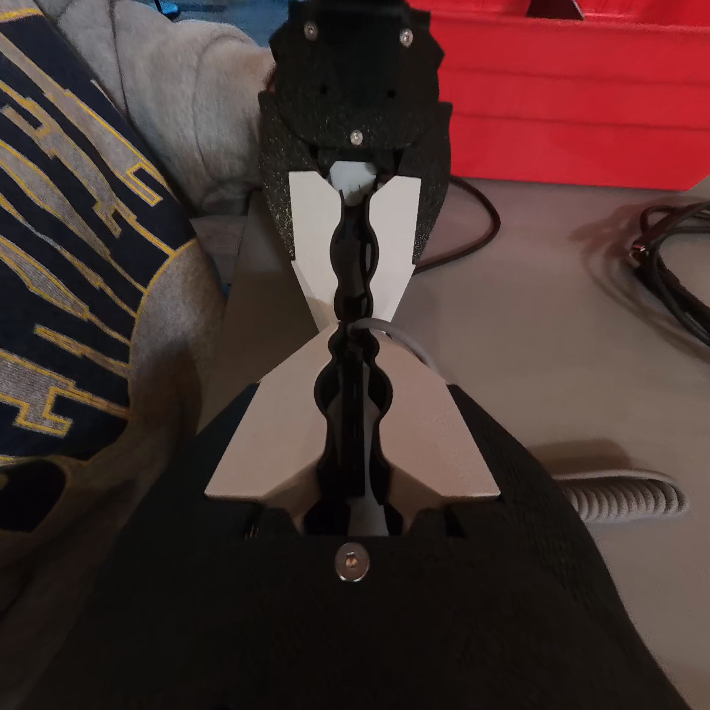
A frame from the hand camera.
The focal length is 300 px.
Input: The spot at (404,489) or the red bin seen at (576,96), which one's closer?
Output: the spot at (404,489)
Input: Guess how far the grey table seen at (538,365) is from the lens. Use m.
Output: 0.192 m
Input: How far off is the spot at (364,448) from whoever took this picture in m?
Output: 0.169 m
Input: how far away is the spot at (334,62) from the camera in this shot
Use m.
Output: 0.129 m
